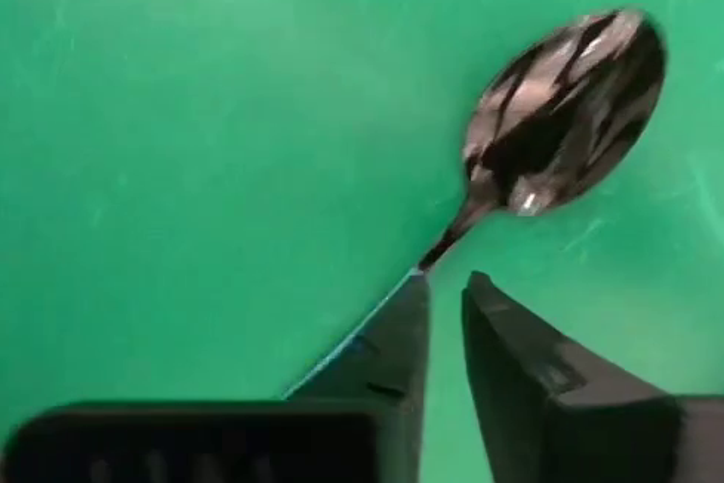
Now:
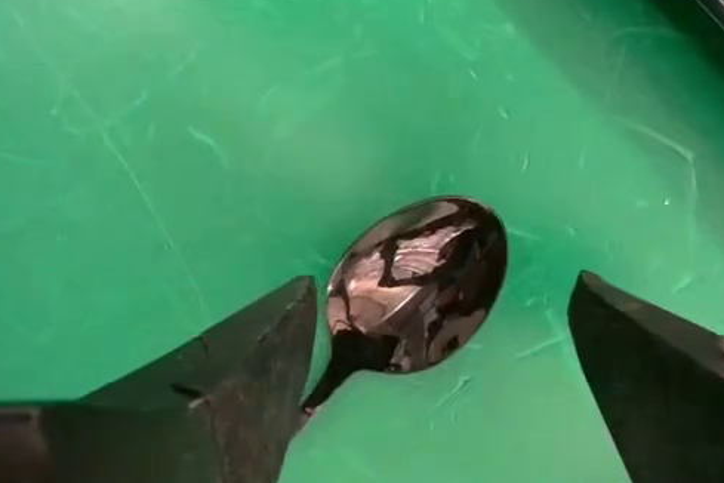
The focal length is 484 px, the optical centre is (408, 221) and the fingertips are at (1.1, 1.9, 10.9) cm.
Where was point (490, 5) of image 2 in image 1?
out of view
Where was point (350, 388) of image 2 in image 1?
[479, 232]
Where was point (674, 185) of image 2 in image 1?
out of view
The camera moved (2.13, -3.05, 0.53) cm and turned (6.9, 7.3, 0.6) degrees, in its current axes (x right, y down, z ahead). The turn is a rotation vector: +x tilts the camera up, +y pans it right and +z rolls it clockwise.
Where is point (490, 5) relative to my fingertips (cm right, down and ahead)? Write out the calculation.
In image 1: out of view, so can't triangulate
Depth ~ 14.3 cm
Right of the camera = (x - centre x) * depth / focal length = (490 - 408) * 14.3 / 484 = 2.4 cm
Down from the camera = (y - centre y) * depth / focal length = (5 - 221) * 14.3 / 484 = -6.4 cm
From the fingertips = (right, down, depth) - fingertips = (2.4, -6.4, 14.3) - (1.1, 1.9, 10.9) = (1.3, -8.3, 3.4) cm
Between the fingers? no
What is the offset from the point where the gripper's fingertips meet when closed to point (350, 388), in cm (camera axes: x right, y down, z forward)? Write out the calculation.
In image 1: (479, 232)
Lens distortion: small
Corrected for the turn = (479, 232) rotated by (-6.9, -7.3, -0.6) degrees = (418, 290)
Parallax in y = 290 - 388 = -98 px
Pixels from centre = 290 - 221 = 69 px
Depth = (focal length * move down - pixels from centre * move ahead) / parallax = (484 * (-3.05) - 69 * 0.53) / (-98) = (-1476.2 - 36.57) / (-98) = -1512.77 / (-98) = 15.4 cm
Right of the camera = (x - centre x) * depth / focal length = (350 - 408) * 15.4 / 484 = -1.8 cm
Down from the camera = (y - centre y) * depth / focal length = (388 - 221) * 15.4 / 484 = 5.3 cm
From the fingertips = (right, down, depth) - fingertips = (-1.8, 5.3, 15.4) - (1.1, 1.9, 10.9) = (-2.9, 3.4, 4.5) cm
Between the fingers? no
